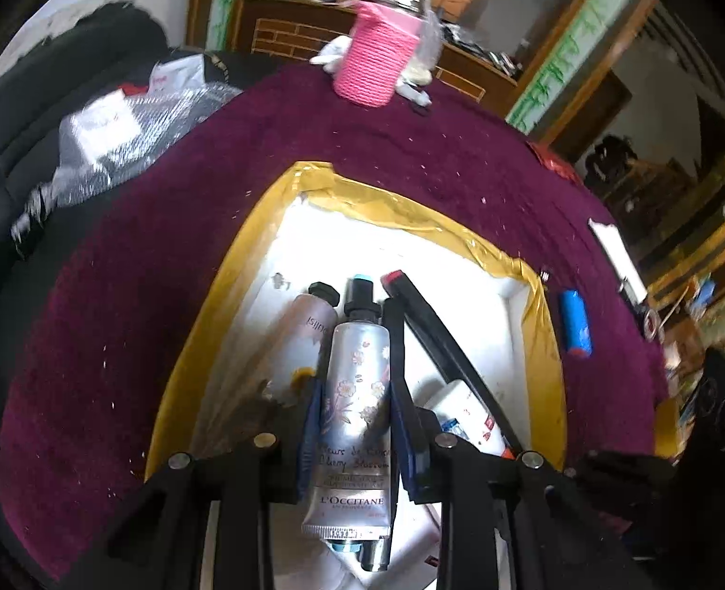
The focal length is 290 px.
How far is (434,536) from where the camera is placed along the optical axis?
0.352 feet

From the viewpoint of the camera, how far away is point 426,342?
0.16 metres

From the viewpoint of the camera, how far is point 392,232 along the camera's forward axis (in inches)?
7.02

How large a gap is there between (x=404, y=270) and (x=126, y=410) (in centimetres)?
18.3

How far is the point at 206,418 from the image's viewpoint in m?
0.10

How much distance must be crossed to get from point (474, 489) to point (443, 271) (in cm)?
15.9

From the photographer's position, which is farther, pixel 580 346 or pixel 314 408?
pixel 580 346

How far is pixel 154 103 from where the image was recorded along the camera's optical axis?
0.51 metres

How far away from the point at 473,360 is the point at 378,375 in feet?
0.29

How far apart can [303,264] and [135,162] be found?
0.69 metres

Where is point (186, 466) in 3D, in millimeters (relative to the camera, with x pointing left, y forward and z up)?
(48, 59, -47)

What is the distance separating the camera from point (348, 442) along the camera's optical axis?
3.87 inches

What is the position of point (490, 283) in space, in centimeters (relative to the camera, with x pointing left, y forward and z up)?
(-9.5, 20.3, 0.9)

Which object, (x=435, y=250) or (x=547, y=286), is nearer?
(x=435, y=250)

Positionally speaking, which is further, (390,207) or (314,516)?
(390,207)

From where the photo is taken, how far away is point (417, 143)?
0.31 m

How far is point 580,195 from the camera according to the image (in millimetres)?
518

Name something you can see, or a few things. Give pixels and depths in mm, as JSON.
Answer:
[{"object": "floral hand-cream tube", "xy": [357, 395], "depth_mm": 108}, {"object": "yellow-rimmed tray", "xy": [456, 230], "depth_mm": 175}]
